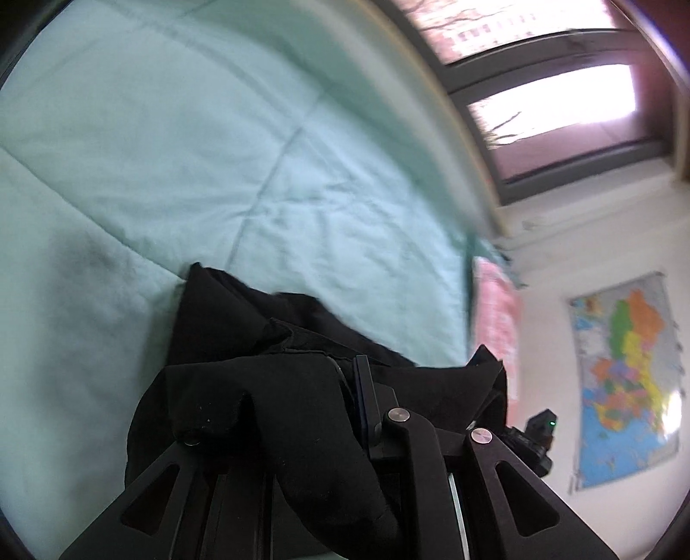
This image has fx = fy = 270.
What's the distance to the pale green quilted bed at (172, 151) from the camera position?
Approximately 8.1 inches.

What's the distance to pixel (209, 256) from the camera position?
Approximately 9.2 inches.

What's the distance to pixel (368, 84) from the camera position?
Approximately 18.6 inches.

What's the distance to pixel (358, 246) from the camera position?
Approximately 17.0 inches.

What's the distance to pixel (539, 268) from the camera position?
Approximately 34.2 inches.

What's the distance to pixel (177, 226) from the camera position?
Approximately 8.3 inches.

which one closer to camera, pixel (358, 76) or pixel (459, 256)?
The nearer one is pixel (358, 76).

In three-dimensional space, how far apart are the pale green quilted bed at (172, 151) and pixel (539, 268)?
roughly 46.9 inches

